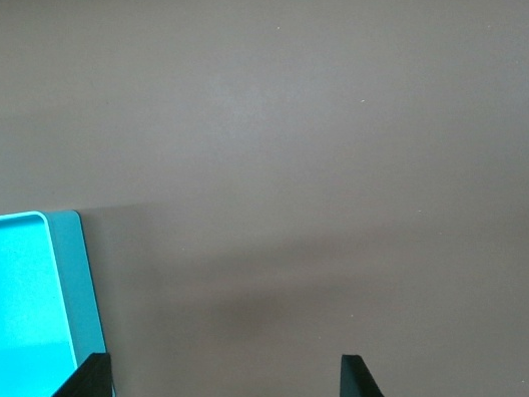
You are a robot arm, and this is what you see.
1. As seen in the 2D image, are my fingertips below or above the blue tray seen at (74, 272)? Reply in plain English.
The fingertips appear below the blue tray seen at (74, 272) in the 2D image.
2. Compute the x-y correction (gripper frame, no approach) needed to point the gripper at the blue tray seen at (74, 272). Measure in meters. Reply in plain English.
In the gripper's own frame, pointing the fingers straight at the blue tray seen at (74, 272) calls for a shift of 0.231 meters left and 0.046 meters down.
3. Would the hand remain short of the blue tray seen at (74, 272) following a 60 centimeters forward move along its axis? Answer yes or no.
no
